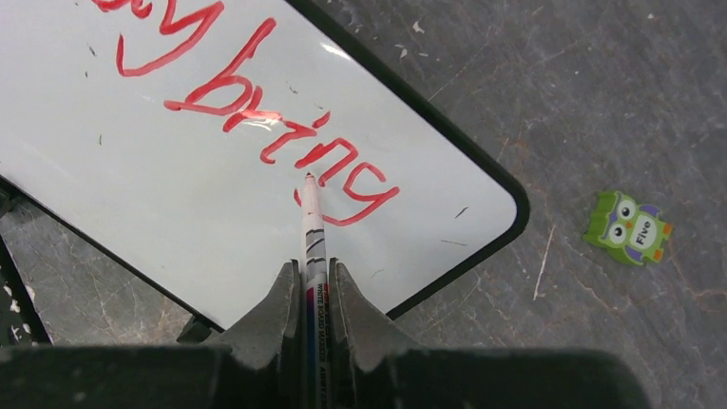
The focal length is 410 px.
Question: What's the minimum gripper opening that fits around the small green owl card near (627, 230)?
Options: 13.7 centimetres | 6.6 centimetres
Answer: 6.6 centimetres

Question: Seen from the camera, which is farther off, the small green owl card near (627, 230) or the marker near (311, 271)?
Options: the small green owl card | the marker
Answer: the small green owl card

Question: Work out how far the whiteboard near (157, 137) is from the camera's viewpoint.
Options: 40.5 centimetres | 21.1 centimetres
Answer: 21.1 centimetres

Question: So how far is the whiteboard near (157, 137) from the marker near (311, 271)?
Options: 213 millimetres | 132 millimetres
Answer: 132 millimetres

